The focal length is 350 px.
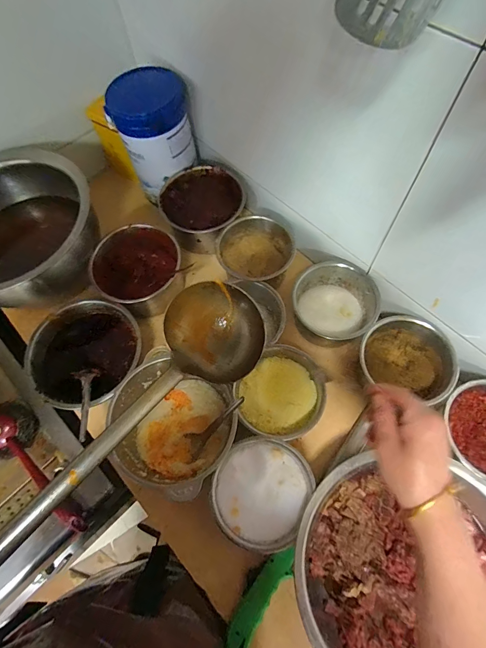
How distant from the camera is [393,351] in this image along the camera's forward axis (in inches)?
22.39

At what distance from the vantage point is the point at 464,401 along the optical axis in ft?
1.633

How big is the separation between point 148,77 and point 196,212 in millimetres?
225

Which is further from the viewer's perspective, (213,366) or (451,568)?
(213,366)

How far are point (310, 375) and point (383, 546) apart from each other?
0.245 m

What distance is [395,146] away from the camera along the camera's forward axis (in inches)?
15.59

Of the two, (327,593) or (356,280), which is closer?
(327,593)

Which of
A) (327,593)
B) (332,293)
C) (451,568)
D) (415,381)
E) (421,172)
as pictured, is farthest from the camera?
(332,293)

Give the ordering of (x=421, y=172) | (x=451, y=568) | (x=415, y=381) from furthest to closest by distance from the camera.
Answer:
(x=415, y=381) > (x=421, y=172) > (x=451, y=568)

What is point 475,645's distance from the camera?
250 millimetres

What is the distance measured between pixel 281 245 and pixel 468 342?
0.340 m

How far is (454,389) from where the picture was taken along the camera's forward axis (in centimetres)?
48.4

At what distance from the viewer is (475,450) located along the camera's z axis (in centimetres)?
47.0

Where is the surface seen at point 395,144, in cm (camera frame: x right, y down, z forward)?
(17.0, -20.0, 39.4)

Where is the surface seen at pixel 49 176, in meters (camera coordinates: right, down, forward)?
(-0.380, -0.289, 0.684)

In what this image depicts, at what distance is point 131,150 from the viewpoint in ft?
2.006

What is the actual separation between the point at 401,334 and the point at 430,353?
0.171 ft

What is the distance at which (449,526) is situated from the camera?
28.1 cm

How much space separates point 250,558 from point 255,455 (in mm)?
147

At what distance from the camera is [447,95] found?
12.67 inches

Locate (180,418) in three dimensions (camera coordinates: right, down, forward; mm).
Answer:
(-97, 147, 529)

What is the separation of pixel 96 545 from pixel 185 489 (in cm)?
101.8

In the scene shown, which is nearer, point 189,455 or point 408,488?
point 408,488
